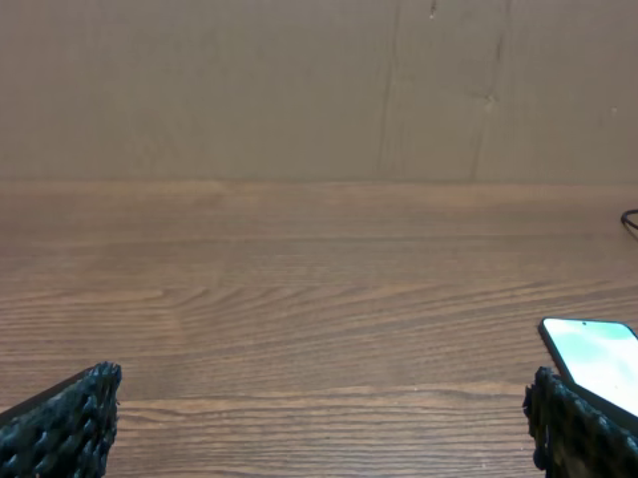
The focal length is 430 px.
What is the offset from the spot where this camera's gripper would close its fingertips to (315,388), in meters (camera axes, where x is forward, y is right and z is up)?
(0.207, -0.004, -0.071)

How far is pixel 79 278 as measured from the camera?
1.315ft

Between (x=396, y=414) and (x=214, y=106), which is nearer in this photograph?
(x=396, y=414)

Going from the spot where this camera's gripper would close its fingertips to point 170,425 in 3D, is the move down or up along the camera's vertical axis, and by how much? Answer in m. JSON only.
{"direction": "down", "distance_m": 0.084}

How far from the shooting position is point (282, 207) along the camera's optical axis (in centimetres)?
53.9

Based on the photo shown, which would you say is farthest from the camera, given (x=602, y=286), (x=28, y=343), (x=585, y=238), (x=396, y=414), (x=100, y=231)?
(x=585, y=238)

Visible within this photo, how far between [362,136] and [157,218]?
0.287 metres

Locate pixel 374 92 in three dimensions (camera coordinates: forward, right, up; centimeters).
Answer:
(56.6, 7.3, 19.3)

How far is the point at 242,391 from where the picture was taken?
299 mm

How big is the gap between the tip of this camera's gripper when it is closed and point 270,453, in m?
0.193

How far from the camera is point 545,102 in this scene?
594 millimetres

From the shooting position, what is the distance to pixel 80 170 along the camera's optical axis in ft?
1.901

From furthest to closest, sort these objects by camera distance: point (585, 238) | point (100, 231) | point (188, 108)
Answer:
point (188, 108), point (585, 238), point (100, 231)

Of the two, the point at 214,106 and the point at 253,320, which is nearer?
the point at 253,320

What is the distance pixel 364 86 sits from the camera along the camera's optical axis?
562mm

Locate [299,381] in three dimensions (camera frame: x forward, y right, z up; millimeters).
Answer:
(307, -14, -102)

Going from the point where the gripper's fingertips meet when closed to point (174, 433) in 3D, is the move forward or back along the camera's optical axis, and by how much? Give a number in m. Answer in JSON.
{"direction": "forward", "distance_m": 0.173}

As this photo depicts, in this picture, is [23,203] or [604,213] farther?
[604,213]

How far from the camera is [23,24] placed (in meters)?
0.494

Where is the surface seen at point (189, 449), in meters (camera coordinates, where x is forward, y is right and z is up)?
(0.260, -0.078, -0.127)

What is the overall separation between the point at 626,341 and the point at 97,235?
509 mm

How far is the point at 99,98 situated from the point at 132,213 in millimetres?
156

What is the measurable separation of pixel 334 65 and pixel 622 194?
0.466 m

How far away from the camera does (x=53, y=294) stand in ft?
1.245

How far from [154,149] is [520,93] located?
1.641 ft

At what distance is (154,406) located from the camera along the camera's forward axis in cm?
28.5

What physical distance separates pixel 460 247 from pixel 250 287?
0.235m
